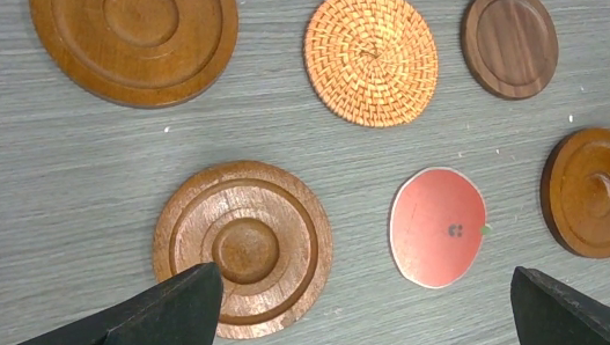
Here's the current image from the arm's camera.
The point at (148,68) is how far from the camera, in inches?
approx. 12 inches
How far does the point at (139,207) lie from the point of view of this shot, in inches?
approx. 12 inches
How far from the point at (450,286) is the point at (148,68), in inches?
approx. 10 inches
Check whether the distance from the camera to the point at (450,286) exceeds 6 inches. Reply YES or NO.
YES
Tell me the distance between the camera and the point at (261,313). I need it in inches.
approx. 12 inches
Tell me the distance between the camera and the point at (104,10). I need it in inches.
approx. 12 inches
Looking at this photo, what's the depth of the point at (153,101), in inches?
approx. 12 inches
